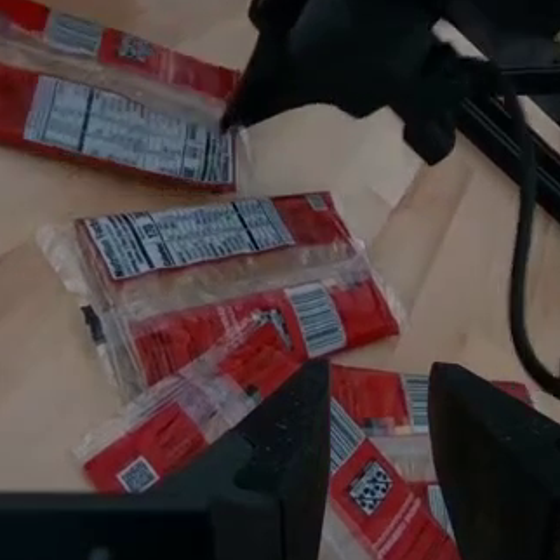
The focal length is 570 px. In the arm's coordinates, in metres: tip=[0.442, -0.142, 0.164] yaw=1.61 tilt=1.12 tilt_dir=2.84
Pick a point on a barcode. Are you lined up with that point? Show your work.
Barcode: pixel (313, 303)
Spot straight below the gripper: (118, 557)
Gap right in the picture: about 0.069 m
Gap up in the picture: about 0.135 m
Picture right, in the arm's axes = (cos(yaw), sin(yaw)) = (cos(1.61), sin(1.61)) = (-0.039, 0.999)
Picture up, in the arm's axes = (-sin(yaw), cos(yaw)) = (-0.999, -0.039)
Move = gap right * picture right + gap up * picture up = 0.069 * (-0.039, 0.999) + 0.135 * (-0.999, -0.039) = (-0.138, 0.064) m
New position = tip + move = (0.442, -0.142) + (-0.138, 0.064) = (0.304, -0.078) m
Length of the move = sqrt((-0.138)^2 + 0.064^2) = 0.152 m
Lined up (within 0.02 m)? 0.152 >= 0.02, so no
